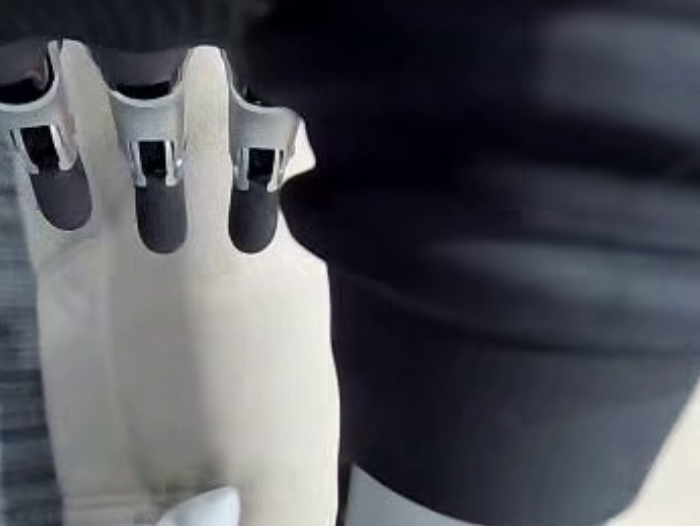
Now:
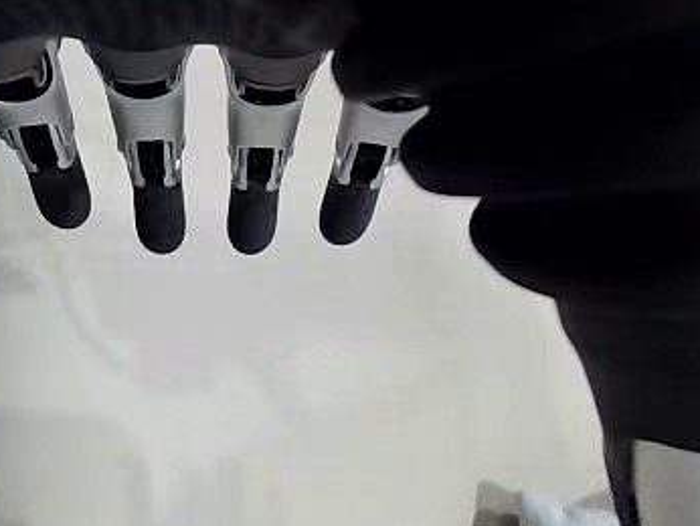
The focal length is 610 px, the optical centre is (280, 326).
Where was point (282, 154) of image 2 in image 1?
on the gripper
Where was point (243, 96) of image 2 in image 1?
on the gripper
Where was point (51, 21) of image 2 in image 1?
on the gripper
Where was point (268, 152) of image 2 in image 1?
on the gripper
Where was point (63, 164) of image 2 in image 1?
on the gripper
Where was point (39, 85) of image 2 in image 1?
on the gripper
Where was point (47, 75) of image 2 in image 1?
on the gripper
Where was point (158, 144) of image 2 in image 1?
on the gripper
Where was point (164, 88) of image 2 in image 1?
on the gripper
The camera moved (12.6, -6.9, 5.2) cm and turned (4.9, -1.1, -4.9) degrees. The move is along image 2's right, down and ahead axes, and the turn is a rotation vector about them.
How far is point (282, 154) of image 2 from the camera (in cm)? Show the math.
In image 1: it moves with the camera, so can't triangulate
Estimated depth ≈ 14.9 cm
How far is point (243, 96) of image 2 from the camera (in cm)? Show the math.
In image 1: it moves with the camera, so can't triangulate
Estimated depth ≈ 12.4 cm
